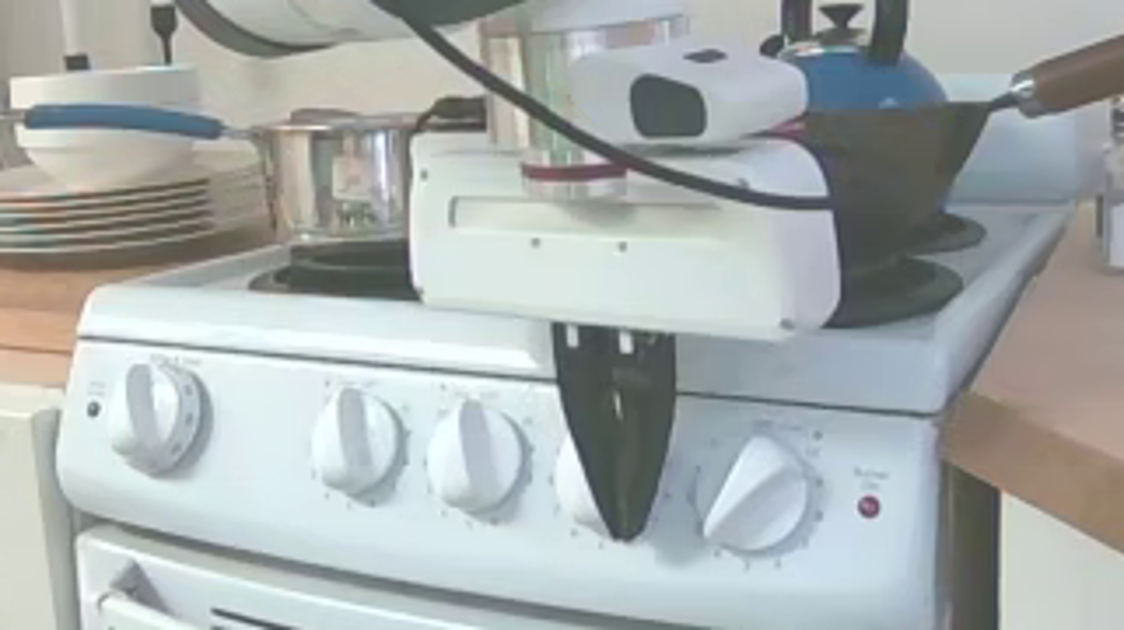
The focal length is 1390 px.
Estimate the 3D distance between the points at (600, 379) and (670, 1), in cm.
16.3
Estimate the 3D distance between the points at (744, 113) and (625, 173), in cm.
6.3
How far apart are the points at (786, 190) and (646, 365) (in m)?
0.105
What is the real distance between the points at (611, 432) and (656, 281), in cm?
7.8
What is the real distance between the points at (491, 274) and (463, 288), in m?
0.019
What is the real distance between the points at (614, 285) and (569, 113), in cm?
7.7
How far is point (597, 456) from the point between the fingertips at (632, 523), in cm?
3.6
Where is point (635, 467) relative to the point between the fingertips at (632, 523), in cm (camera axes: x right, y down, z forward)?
0.0, -2.9, -2.2
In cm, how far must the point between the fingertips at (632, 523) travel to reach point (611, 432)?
4.7
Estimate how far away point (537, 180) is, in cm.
56.4
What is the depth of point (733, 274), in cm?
52.8
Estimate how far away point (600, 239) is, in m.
0.565
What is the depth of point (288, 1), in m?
0.505
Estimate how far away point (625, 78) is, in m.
0.523
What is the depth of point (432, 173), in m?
0.617
